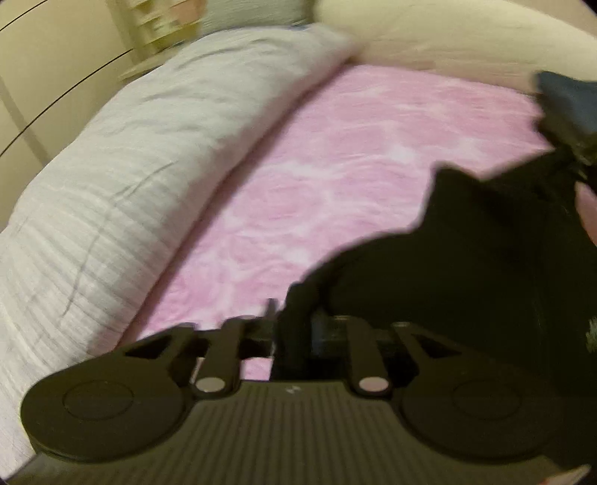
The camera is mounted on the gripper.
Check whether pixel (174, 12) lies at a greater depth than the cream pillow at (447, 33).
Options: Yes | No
Yes
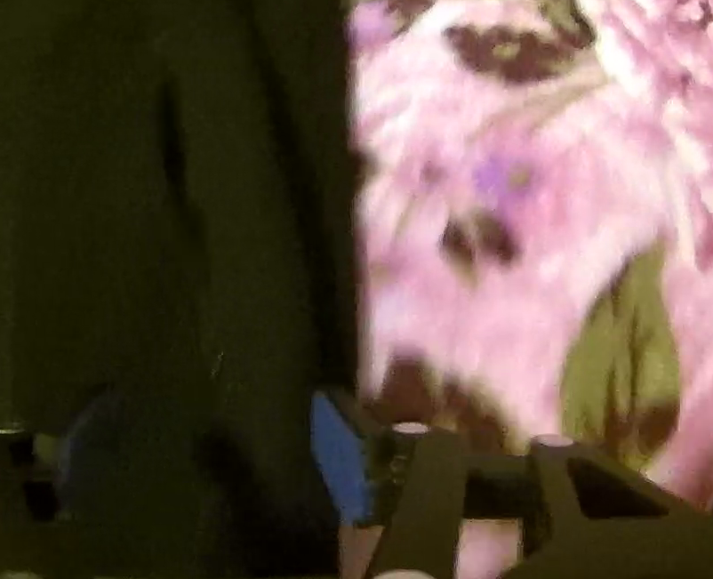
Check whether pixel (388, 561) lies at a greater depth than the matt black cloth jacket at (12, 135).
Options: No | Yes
No
